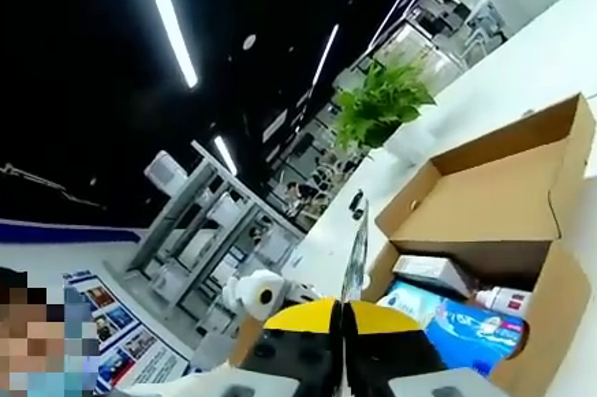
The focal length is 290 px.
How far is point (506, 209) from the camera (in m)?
0.238
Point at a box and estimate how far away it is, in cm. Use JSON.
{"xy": [489, 205], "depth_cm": 27.1}
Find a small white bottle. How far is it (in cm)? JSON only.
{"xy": [504, 300], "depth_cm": 21.7}
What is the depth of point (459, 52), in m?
3.033
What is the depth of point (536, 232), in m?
0.173
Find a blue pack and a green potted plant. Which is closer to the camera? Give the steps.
Blue pack: pixel (470, 336), depth ~ 19.2 cm
Green potted plant: pixel (392, 96), depth ~ 81.5 cm
Compare the depths: 19.2 < 81.5
Answer: blue pack
